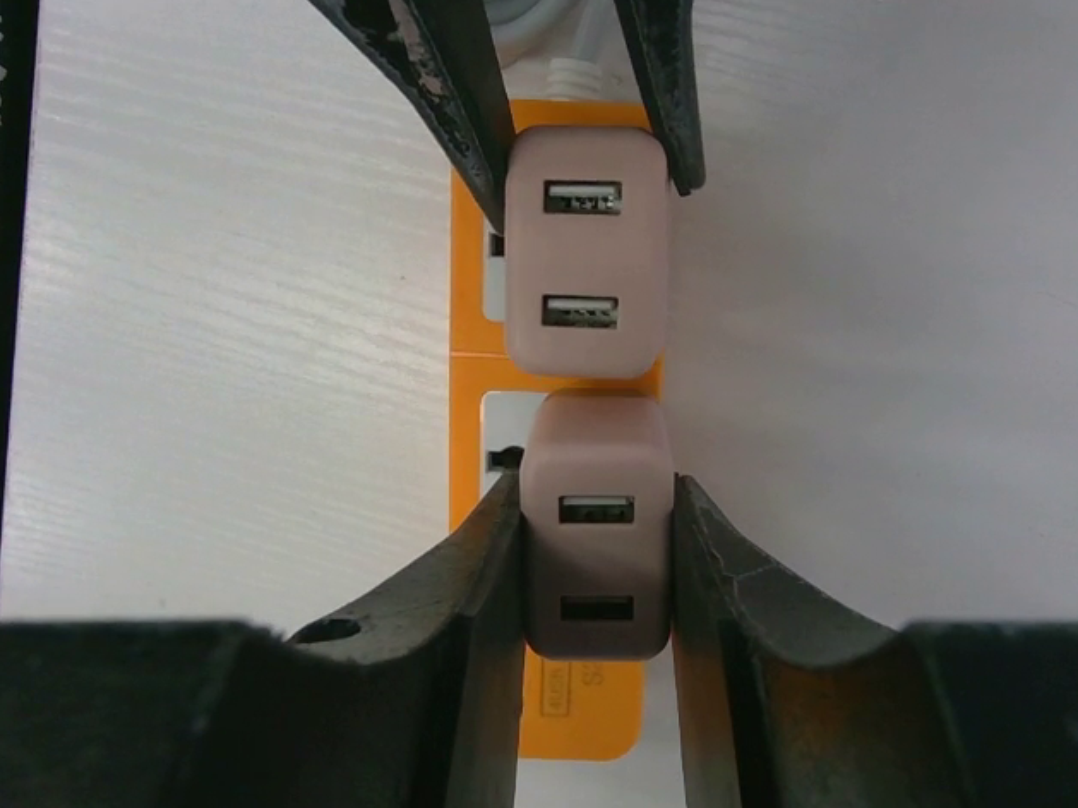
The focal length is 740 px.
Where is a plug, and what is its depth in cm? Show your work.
Location: (586, 187)
Endpoints: (587, 127), (587, 376)
Apparent size = 376 - 127 = 249 px
Actual size: about 3.9 cm
Distance = focal length * actual size / apparent size = 740 * 3.9 / 249 = 11.6 cm
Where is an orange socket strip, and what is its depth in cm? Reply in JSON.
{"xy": [581, 693], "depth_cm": 17.7}
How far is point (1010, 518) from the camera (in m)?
0.206
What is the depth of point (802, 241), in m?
0.194
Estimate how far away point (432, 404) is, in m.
0.208
